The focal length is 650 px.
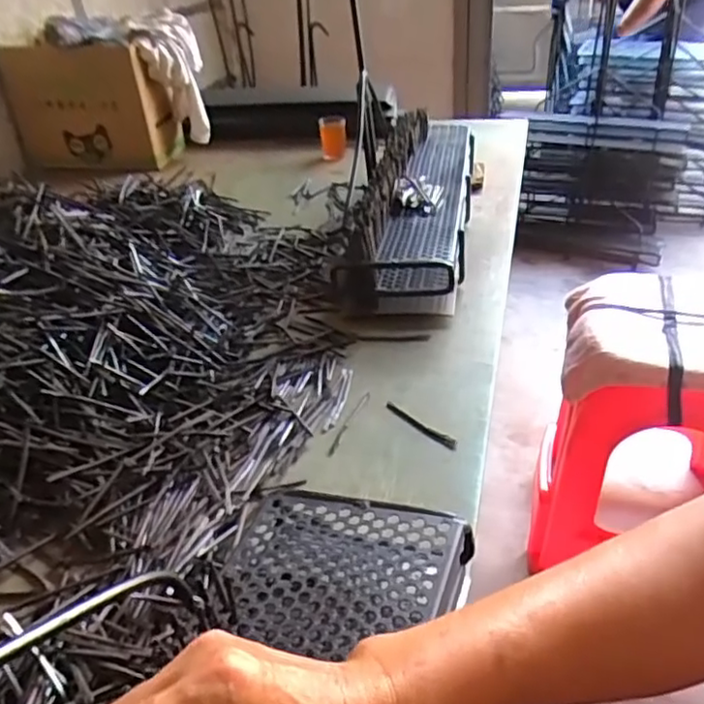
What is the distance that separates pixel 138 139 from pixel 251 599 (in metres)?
1.292

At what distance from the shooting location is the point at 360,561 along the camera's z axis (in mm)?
403

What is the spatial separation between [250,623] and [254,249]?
28.97 inches

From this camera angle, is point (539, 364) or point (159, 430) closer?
point (159, 430)

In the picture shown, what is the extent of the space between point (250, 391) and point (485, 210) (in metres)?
0.627

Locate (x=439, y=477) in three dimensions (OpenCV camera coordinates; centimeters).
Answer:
(7.8, 11.3, 57.8)

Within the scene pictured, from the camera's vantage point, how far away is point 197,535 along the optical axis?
0.531 metres

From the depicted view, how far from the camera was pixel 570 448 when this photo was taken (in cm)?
103.2

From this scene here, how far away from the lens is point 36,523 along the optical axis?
0.571 meters

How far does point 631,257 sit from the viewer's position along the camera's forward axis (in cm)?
241.4

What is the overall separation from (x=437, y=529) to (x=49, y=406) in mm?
411

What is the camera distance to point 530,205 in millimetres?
2593

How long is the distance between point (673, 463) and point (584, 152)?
55.78 inches

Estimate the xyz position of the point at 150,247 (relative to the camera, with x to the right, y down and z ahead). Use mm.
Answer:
(-283, -147, 946)

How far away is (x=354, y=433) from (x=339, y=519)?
0.663 ft

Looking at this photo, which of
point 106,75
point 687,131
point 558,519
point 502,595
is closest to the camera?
point 502,595

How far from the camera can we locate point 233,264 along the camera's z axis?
0.977 meters

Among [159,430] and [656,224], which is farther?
[656,224]

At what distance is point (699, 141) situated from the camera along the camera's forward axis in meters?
2.440

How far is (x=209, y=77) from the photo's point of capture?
2.355 m

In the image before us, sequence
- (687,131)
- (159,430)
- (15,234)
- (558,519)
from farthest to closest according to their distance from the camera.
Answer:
(687,131) → (558,519) → (15,234) → (159,430)

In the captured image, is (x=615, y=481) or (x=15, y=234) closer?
(x=15, y=234)

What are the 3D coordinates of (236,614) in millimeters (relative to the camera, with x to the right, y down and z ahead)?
(-67, 154, 384)
